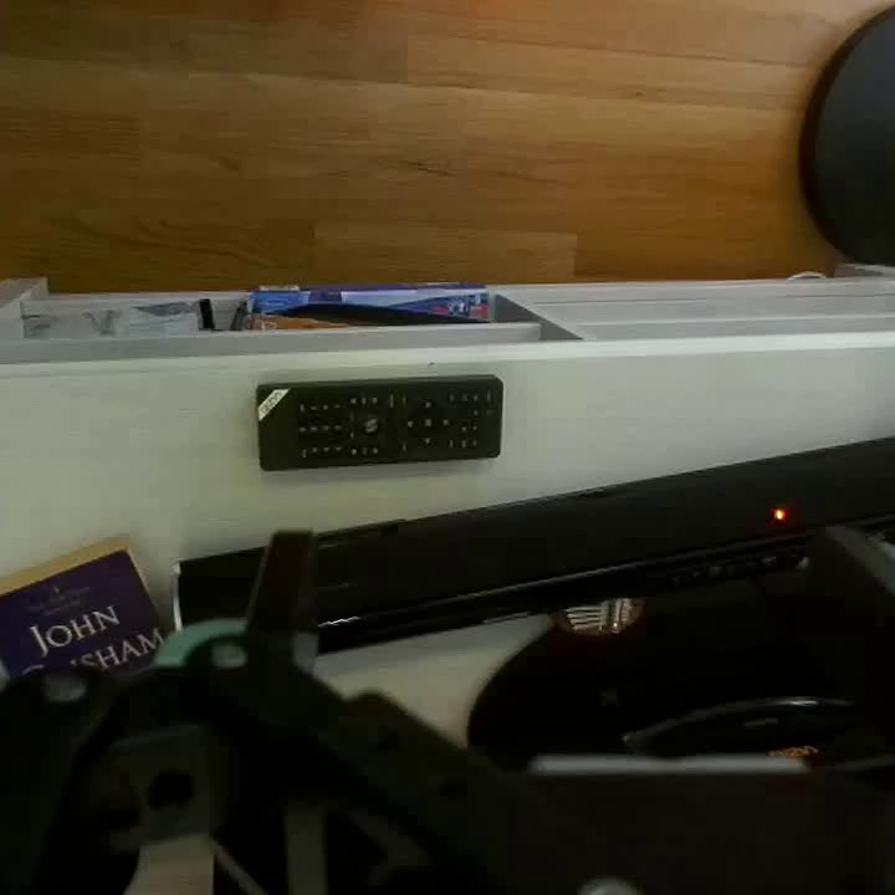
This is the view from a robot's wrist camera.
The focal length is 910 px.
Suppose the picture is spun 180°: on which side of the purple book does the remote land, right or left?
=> Left.
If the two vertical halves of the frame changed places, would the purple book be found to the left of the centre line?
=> No.
